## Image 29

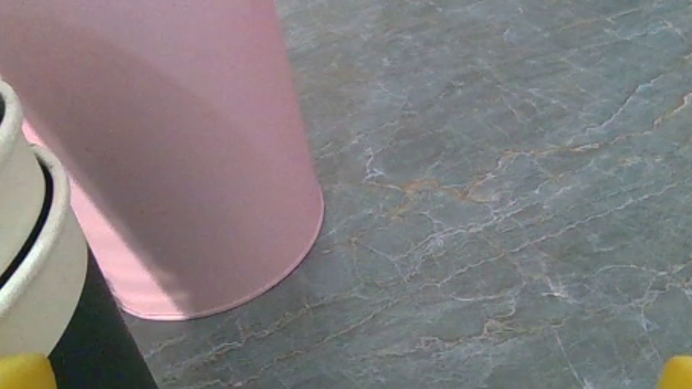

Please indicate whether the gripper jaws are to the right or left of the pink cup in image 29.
right

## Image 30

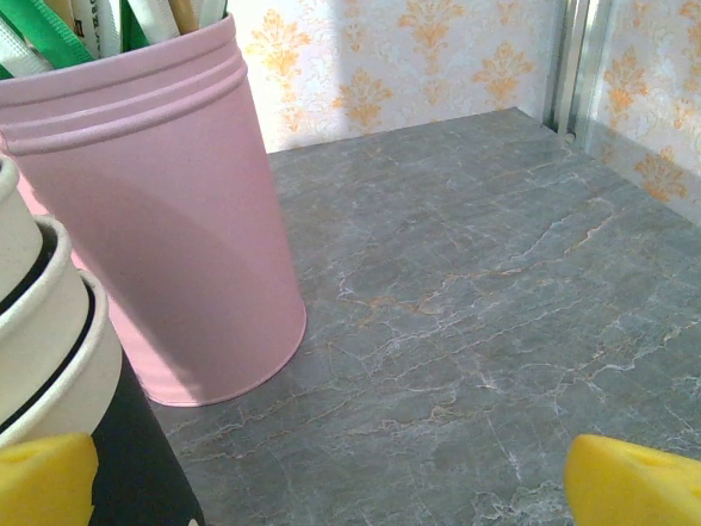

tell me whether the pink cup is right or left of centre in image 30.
left

